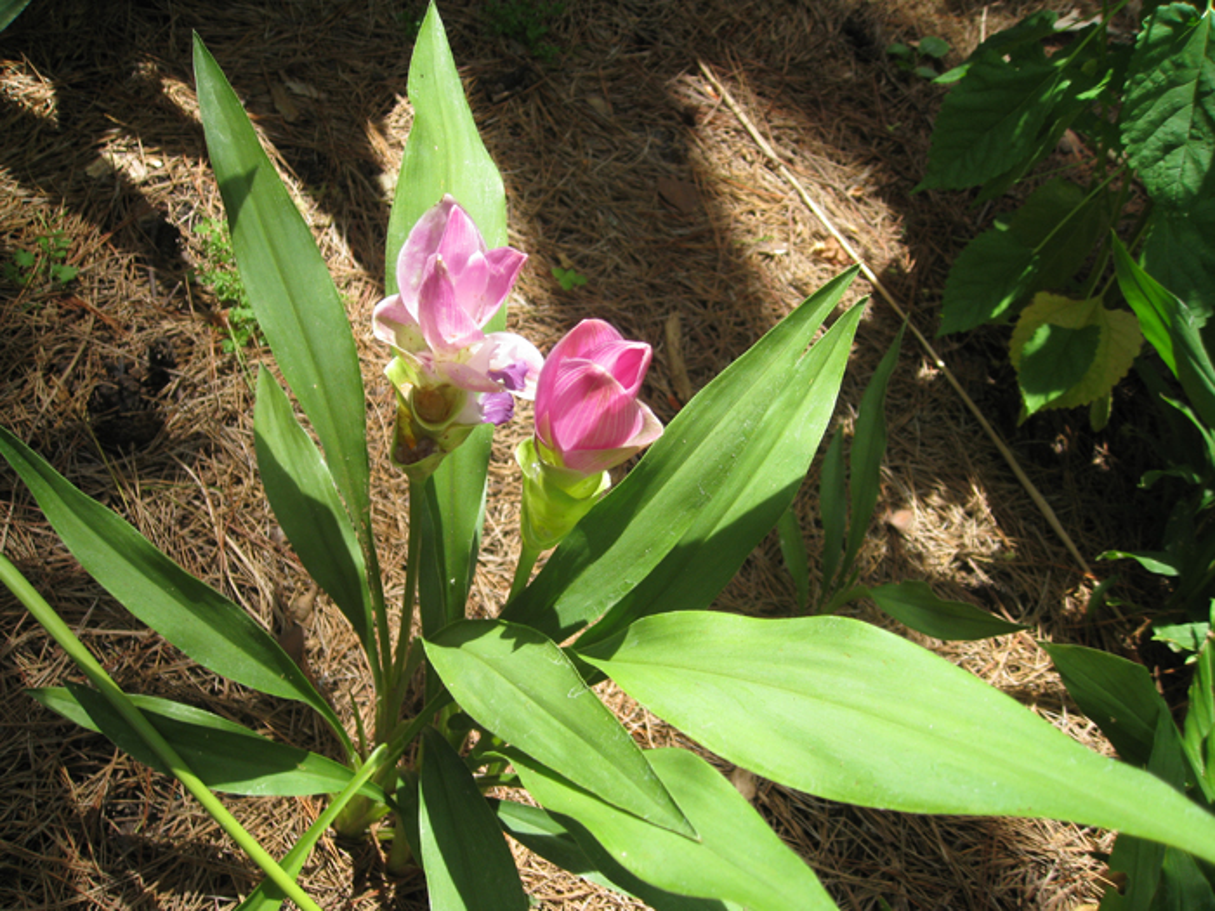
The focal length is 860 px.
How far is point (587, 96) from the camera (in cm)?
100.4
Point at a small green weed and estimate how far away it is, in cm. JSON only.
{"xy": [226, 283], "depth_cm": 74.6}
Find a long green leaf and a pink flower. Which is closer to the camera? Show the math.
Long green leaf: at (288, 288), depth ≈ 52.1 cm
Pink flower: at (457, 318), depth ≈ 39.4 cm
Comparison: 39.4 < 52.1
Answer: pink flower
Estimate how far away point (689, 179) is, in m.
1.004
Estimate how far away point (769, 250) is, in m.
0.995
